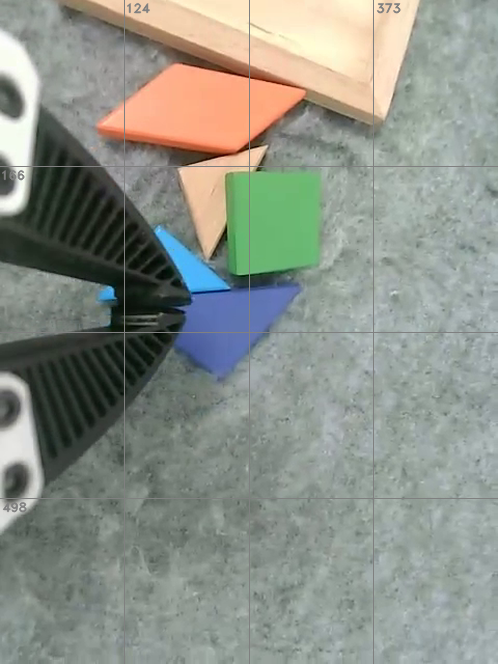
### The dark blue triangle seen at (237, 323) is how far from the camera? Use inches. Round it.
7 inches

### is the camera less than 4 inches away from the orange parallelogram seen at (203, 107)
no

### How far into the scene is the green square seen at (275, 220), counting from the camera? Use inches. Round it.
7 inches

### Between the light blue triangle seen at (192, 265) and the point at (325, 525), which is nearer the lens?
the light blue triangle seen at (192, 265)

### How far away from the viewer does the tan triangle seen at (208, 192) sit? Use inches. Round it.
7 inches

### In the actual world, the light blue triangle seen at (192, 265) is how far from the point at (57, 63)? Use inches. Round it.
3 inches

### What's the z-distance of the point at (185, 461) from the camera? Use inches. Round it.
7 inches

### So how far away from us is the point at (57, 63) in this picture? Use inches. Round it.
6 inches

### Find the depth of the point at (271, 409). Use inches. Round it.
8 inches

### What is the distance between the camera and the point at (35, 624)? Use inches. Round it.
7 inches

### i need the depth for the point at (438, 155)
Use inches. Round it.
8 inches

